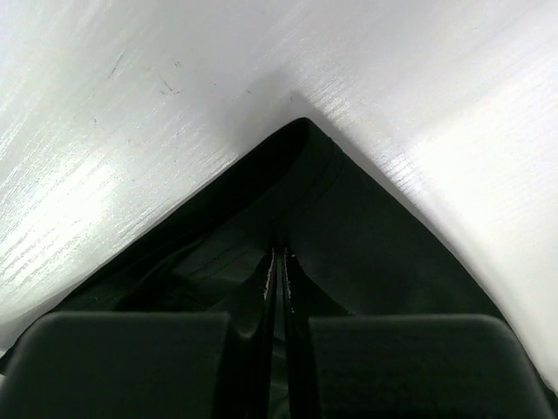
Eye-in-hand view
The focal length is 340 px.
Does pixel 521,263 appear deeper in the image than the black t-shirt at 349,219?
Yes
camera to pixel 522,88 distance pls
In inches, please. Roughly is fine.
5 in
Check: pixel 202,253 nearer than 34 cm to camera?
Yes
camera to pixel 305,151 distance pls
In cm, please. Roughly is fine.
14 cm
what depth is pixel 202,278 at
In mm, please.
180 mm
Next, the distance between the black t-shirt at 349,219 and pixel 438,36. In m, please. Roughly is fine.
0.08 m
